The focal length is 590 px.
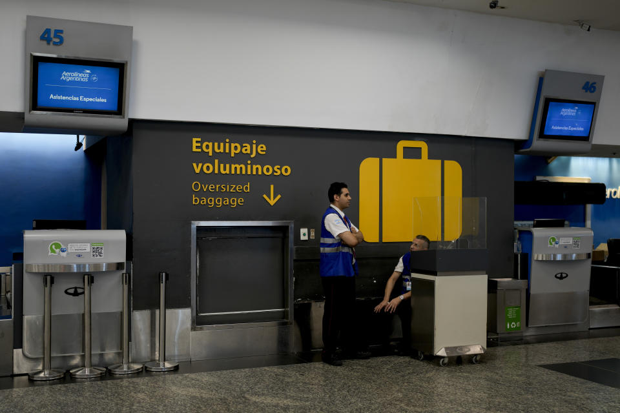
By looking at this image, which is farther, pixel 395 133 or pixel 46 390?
pixel 395 133

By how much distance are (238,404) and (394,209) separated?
311 cm

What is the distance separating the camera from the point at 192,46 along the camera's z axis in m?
5.58

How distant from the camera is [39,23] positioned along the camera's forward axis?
16.5 ft

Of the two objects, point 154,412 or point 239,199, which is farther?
point 239,199

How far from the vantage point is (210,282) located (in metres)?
5.97

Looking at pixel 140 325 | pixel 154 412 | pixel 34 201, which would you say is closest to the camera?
pixel 154 412

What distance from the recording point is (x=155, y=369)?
527cm

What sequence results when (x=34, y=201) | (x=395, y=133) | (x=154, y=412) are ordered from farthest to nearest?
(x=34, y=201) > (x=395, y=133) > (x=154, y=412)

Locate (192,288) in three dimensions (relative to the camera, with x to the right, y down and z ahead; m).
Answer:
(-1.15, 0.80, 5.78)

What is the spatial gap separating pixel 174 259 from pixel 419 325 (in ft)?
8.06

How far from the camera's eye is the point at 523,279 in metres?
7.07

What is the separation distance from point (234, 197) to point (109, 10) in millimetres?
2078

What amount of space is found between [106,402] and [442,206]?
3529 millimetres

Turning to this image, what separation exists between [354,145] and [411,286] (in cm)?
164

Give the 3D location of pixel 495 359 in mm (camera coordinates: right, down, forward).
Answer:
(1818, 1502, 5809)

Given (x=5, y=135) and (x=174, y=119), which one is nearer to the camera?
(x=174, y=119)

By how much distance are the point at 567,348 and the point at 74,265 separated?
503 cm

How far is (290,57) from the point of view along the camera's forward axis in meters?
5.94

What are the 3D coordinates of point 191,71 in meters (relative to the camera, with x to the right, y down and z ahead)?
(-1.12, -1.28, 5.61)

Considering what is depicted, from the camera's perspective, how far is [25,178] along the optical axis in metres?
7.86

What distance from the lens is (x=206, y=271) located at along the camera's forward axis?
5961 mm

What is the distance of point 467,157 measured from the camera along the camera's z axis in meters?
7.00
